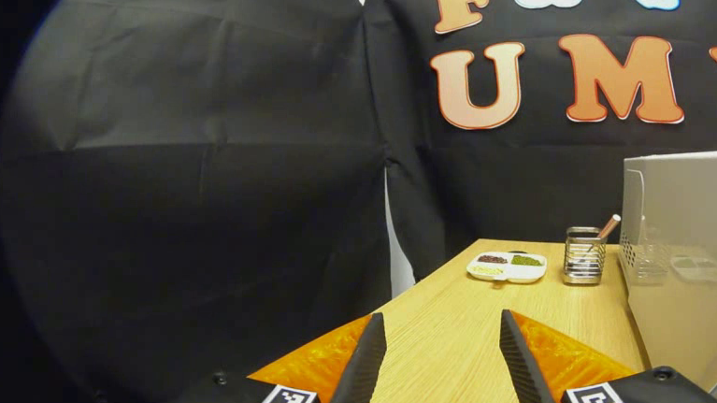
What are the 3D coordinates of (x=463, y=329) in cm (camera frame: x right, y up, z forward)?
(12.8, -19.7, 34.8)

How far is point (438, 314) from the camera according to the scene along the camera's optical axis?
400mm

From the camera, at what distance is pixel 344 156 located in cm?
89.3

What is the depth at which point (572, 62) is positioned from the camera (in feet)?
2.001

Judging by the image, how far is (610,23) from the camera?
1.618 feet

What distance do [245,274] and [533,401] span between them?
0.690 m

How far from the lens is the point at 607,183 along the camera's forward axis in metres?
0.622

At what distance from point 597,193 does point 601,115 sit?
26.0cm

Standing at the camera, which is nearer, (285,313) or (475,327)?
(475,327)

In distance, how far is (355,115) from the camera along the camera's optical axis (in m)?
0.949

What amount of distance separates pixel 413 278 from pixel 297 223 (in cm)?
56.6

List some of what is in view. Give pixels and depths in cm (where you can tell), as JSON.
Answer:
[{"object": "wire-mesh holder", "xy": [584, 255]}, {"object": "wooden table", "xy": [455, 372], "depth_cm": 25.6}, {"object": "white divided plate", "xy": [505, 266], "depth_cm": 55.0}]

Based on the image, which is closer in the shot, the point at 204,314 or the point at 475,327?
the point at 475,327

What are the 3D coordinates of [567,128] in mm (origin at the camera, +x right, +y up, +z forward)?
(581, 237, 669)

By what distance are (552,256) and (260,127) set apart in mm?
809

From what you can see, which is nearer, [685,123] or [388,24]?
[685,123]

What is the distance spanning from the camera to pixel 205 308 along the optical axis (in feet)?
1.895

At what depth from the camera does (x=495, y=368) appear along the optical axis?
249 mm
